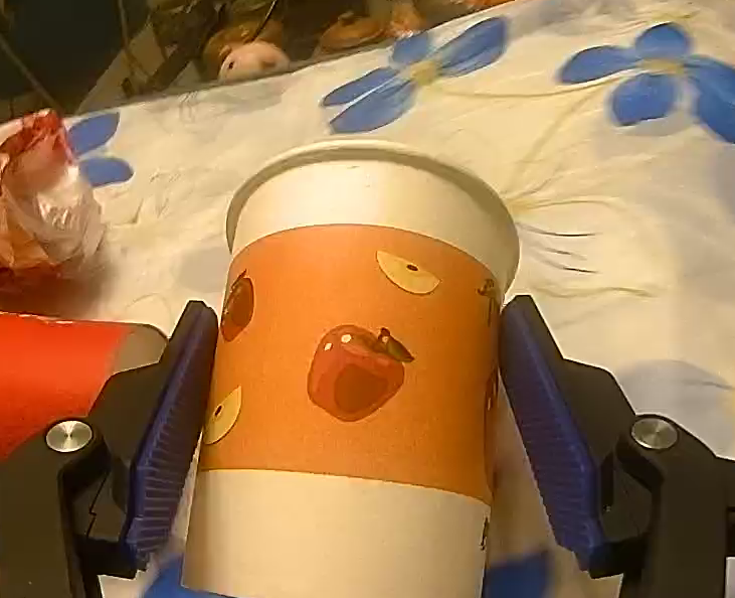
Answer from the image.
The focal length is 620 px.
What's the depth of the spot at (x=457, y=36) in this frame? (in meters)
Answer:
about 0.291 metres
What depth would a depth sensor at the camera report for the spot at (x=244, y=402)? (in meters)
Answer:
about 0.096 metres
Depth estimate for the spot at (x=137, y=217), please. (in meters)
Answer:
about 0.265 metres
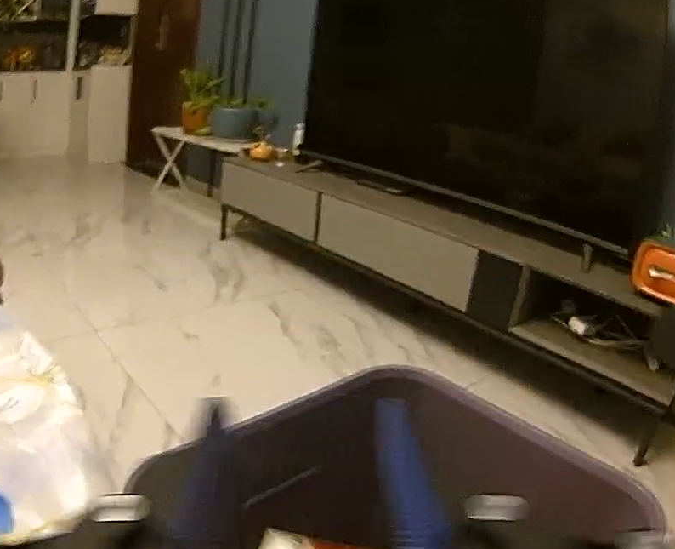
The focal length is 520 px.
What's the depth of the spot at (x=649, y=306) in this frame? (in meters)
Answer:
about 1.096 metres
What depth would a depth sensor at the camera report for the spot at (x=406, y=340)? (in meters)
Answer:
about 1.620 metres
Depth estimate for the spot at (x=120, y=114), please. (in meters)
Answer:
about 3.899 metres
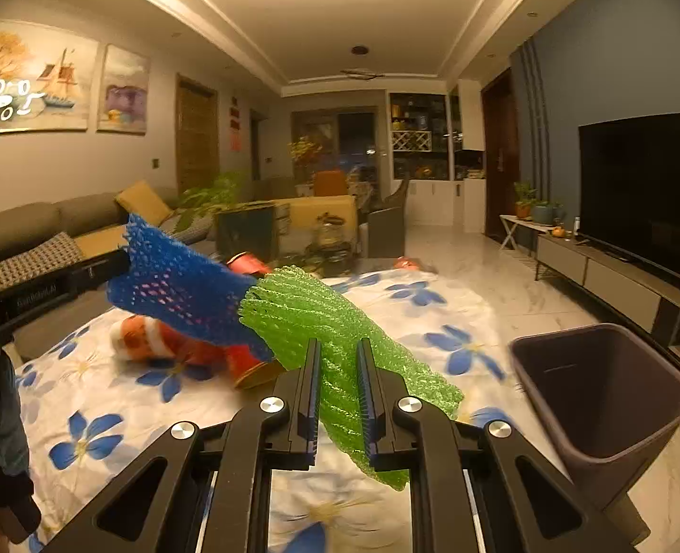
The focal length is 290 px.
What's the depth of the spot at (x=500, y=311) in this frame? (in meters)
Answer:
about 1.593 metres
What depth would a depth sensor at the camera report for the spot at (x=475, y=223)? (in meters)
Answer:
about 4.070 metres
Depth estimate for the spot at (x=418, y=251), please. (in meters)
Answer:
about 3.090 metres
